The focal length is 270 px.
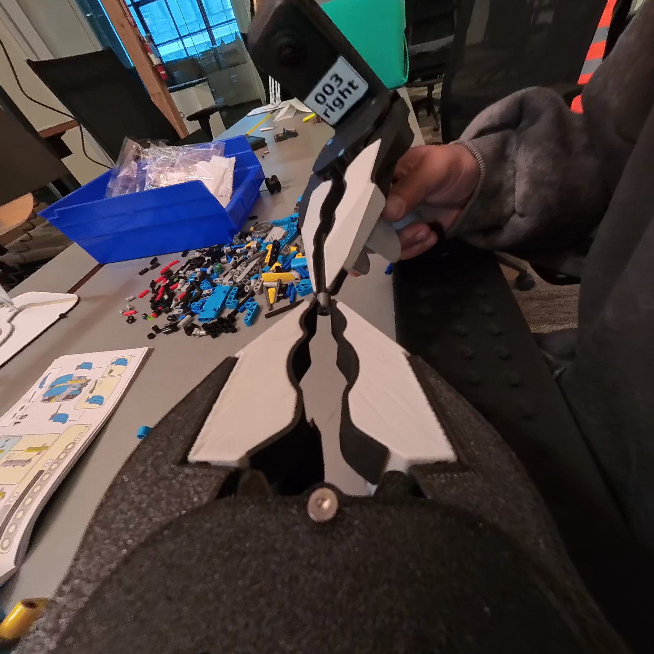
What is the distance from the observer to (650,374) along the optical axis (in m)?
0.125

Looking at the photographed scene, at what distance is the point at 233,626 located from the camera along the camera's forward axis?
3.8cm

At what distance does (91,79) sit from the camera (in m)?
1.210

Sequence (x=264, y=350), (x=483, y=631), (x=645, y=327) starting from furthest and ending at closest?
(x=645, y=327), (x=264, y=350), (x=483, y=631)

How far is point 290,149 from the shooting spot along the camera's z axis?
2.507ft

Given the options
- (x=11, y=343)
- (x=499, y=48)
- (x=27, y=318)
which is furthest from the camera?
(x=499, y=48)

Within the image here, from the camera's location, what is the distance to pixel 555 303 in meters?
1.080

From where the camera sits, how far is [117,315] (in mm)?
368

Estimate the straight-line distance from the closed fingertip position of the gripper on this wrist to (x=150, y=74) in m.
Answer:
4.648

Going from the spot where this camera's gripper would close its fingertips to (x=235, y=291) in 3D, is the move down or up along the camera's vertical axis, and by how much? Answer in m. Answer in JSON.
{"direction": "up", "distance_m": 0.029}

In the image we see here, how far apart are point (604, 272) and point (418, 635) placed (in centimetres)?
23.7

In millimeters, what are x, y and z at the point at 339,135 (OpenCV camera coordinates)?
(9, -149, 213)

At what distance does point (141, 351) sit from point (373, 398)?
1.017 ft

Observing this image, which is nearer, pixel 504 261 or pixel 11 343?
pixel 11 343

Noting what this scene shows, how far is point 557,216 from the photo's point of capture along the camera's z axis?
24.3cm

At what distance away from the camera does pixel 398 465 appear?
0.210 feet

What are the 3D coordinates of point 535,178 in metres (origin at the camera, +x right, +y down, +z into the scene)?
(0.176, -0.126, 0.232)

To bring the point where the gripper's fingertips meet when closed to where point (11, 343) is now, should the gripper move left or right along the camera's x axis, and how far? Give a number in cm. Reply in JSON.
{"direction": "left", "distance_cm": 42.6}

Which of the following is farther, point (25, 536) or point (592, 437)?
point (25, 536)

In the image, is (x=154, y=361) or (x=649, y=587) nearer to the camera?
(x=649, y=587)

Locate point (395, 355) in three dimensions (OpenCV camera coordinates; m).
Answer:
(0.024, 0.010, 0.095)

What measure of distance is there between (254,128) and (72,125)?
4.499 ft

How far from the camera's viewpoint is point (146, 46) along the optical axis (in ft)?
10.193

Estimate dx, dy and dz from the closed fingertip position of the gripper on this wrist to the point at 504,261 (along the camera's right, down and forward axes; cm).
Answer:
(75.0, -26.0, 100.3)

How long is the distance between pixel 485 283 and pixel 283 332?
21.2cm

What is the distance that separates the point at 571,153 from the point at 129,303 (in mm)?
513
